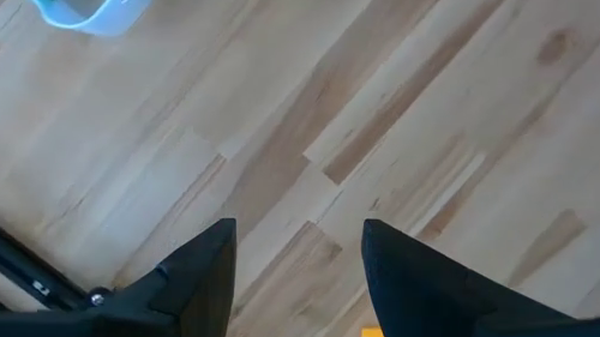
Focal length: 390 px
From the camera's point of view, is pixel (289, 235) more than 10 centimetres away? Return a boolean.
True
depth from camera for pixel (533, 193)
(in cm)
38.5
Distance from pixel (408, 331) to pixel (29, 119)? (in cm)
34.5
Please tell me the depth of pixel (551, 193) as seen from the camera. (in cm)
38.8
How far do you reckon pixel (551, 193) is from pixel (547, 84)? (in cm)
10.3
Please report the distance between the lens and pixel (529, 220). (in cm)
38.8
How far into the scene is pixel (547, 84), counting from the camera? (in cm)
37.4
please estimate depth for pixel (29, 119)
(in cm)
30.8
